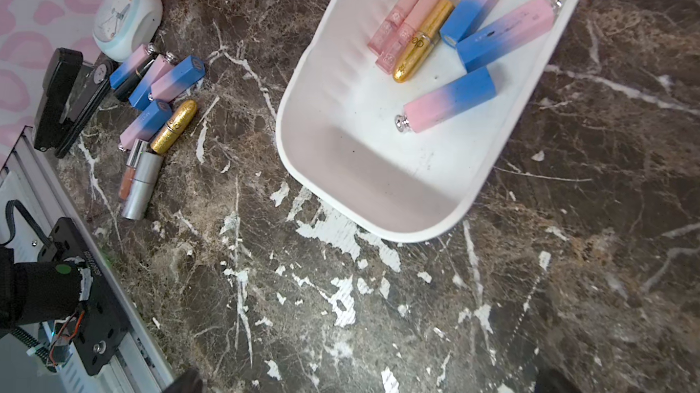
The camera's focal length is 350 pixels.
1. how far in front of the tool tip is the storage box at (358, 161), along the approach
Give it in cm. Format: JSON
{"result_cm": 21.3}
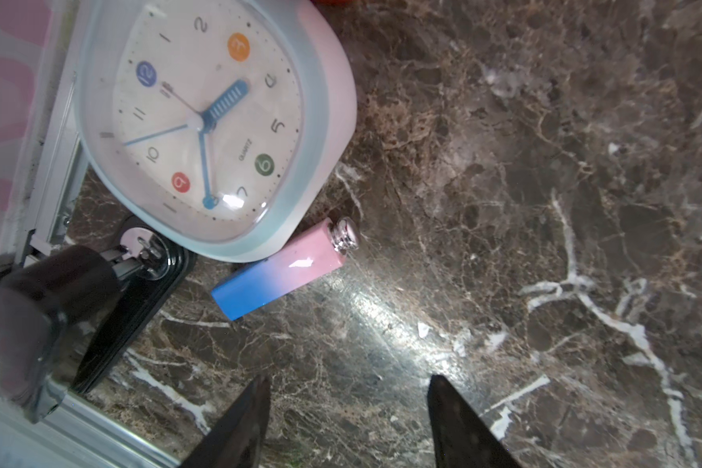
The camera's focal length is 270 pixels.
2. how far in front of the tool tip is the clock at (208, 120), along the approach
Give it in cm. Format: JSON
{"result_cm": 4.1}
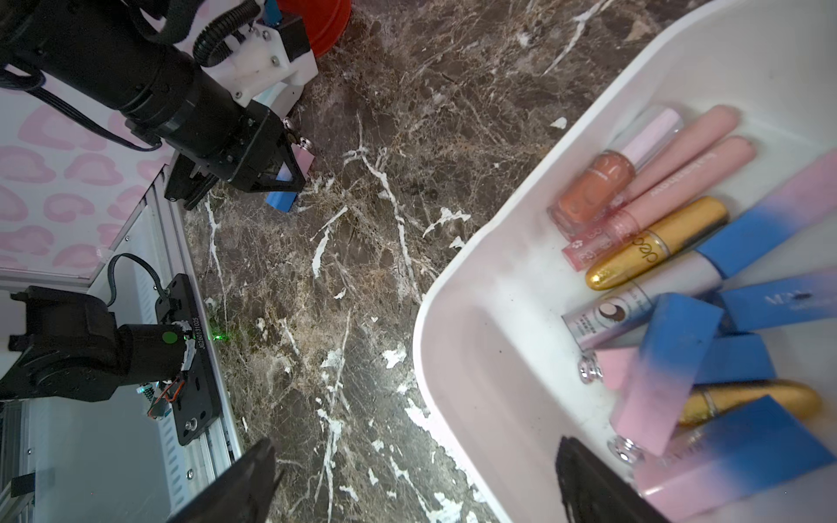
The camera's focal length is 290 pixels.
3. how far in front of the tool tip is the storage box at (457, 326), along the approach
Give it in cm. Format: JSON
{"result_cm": 9.5}
